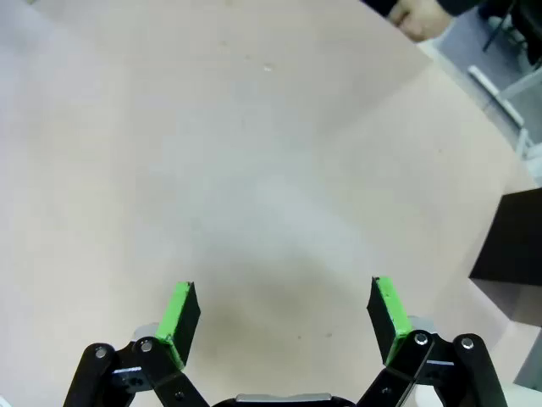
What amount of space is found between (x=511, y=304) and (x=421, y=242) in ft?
0.440

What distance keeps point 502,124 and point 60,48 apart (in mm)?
1934

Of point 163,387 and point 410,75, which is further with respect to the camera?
point 410,75

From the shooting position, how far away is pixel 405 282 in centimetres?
26.4

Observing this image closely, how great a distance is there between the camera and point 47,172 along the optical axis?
0.228 m

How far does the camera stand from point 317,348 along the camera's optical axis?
0.248 metres

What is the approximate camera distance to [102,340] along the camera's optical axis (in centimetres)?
22.4

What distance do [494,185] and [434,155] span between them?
96 millimetres

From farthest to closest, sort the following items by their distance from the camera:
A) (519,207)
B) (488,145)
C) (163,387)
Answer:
(488,145) > (519,207) > (163,387)

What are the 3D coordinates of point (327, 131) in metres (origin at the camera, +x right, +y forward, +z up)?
(0.050, 0.265, 0.071)

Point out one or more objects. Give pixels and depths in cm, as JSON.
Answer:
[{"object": "black box", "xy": [511, 246], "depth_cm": 23.8}]

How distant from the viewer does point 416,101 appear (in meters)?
0.282

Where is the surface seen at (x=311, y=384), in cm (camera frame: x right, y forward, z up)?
(3.6, 24.5, -15.3)

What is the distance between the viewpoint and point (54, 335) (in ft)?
0.711

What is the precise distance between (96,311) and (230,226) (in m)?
0.139

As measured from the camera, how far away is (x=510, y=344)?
279 mm

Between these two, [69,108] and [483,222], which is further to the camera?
[483,222]

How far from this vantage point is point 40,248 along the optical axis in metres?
0.222
